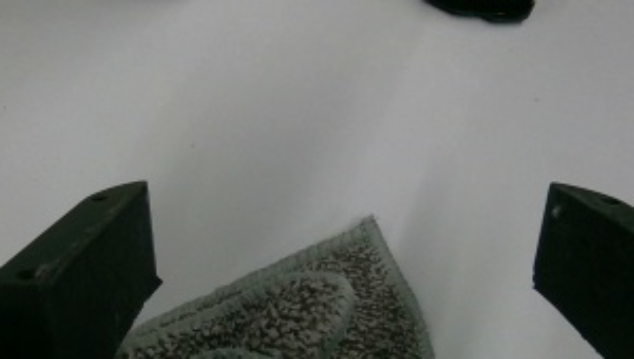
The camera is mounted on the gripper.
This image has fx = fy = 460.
the cloth seen at (301, 341) depth from viewpoint:
0.102 m
point (307, 9) z-depth:
0.199 m
dist point (307, 9) to the cloth seen at (301, 341):
0.147 m
point (495, 235) observed depth:
0.163 m
